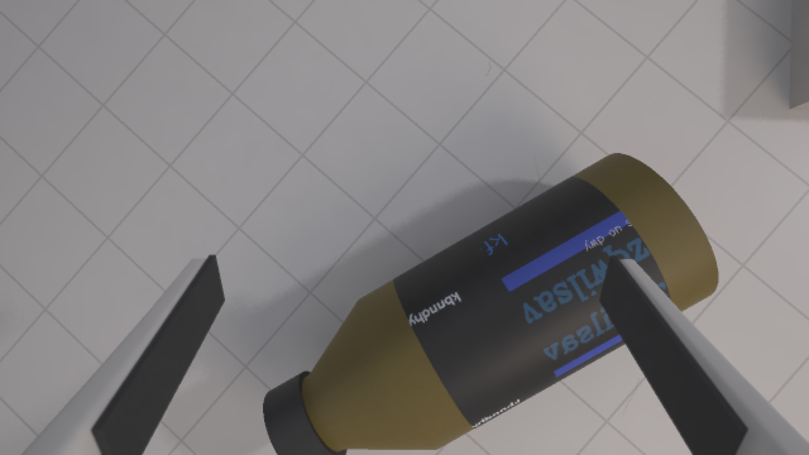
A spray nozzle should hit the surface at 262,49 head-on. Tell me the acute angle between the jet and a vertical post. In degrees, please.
0
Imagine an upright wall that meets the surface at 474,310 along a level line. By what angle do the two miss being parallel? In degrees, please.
73
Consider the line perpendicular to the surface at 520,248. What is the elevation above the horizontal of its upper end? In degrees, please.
52
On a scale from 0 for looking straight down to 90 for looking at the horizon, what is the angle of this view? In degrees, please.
5
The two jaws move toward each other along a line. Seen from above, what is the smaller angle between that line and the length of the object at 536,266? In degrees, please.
30
